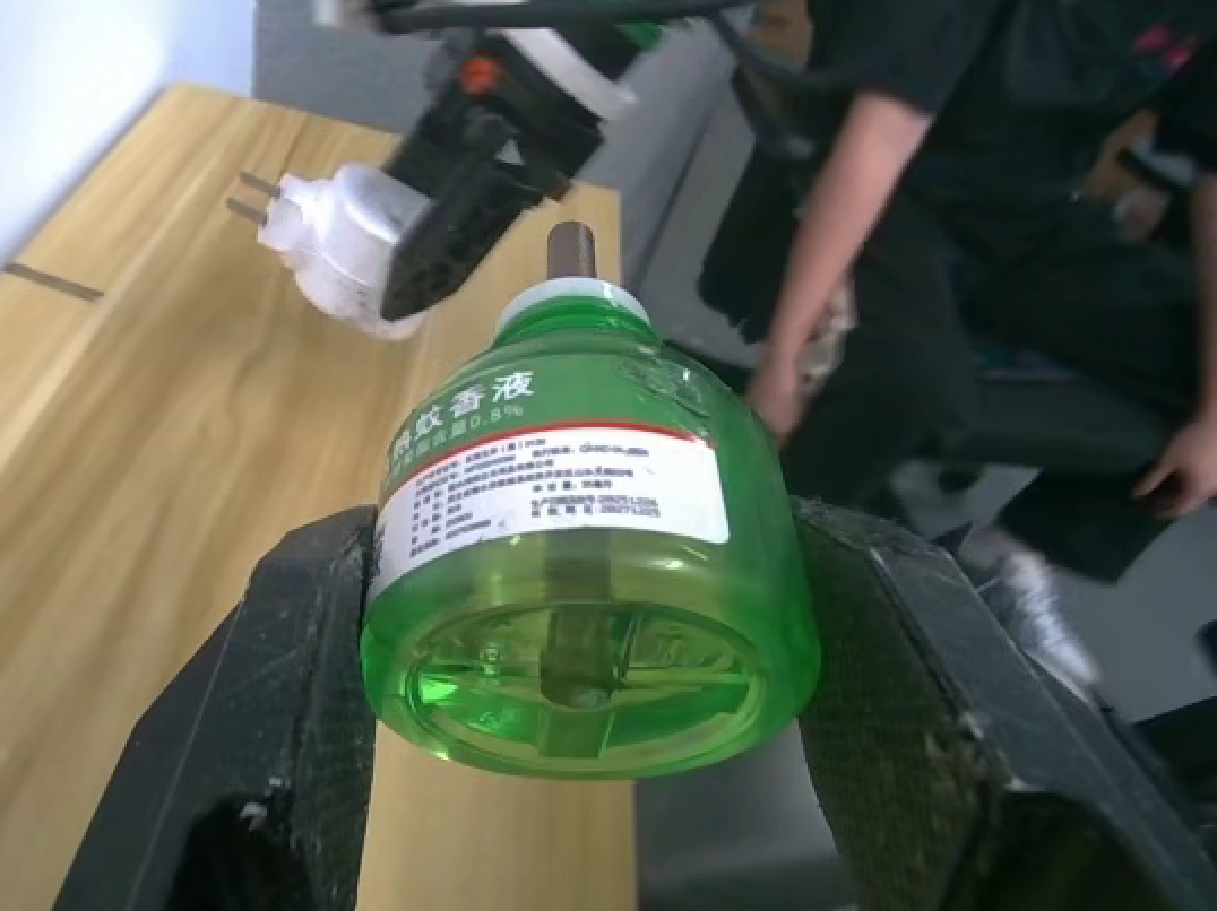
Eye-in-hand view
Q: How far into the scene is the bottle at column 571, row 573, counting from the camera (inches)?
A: 2.8 in
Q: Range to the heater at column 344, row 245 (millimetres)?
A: 310 mm
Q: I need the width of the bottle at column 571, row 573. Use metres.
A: 0.048 m
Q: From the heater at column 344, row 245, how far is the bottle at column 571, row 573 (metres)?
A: 0.259 m
